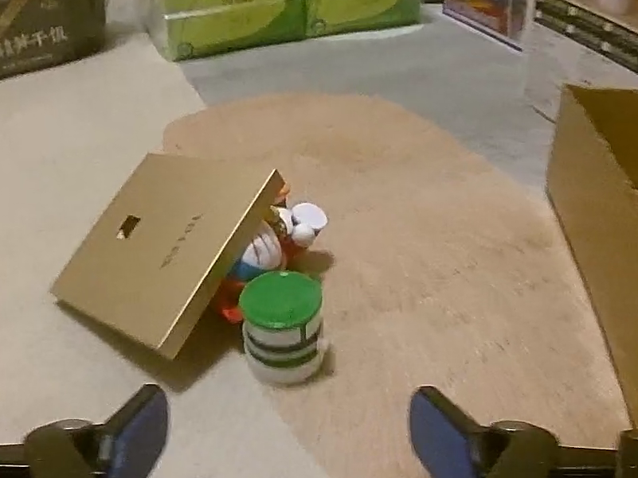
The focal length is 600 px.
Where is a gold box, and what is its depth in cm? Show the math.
Pixel: (162, 262)
Opposite edges: (108, 329), (224, 158)
Span in the image = √((224 - 108)² + (329 - 158)²) = 207 px
Actual span ≈ 8.8 cm
Depth = focal length · actual span / span in the image = 600 · 8.8 / 207 = 25.5 cm
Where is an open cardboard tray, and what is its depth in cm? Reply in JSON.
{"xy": [600, 215], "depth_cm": 23.4}
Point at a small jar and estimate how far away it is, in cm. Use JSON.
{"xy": [283, 330], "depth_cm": 21.0}
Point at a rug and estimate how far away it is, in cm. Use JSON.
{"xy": [449, 262], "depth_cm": 27.6}
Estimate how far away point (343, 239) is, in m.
0.295
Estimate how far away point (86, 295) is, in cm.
24.6
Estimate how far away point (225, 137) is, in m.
0.389
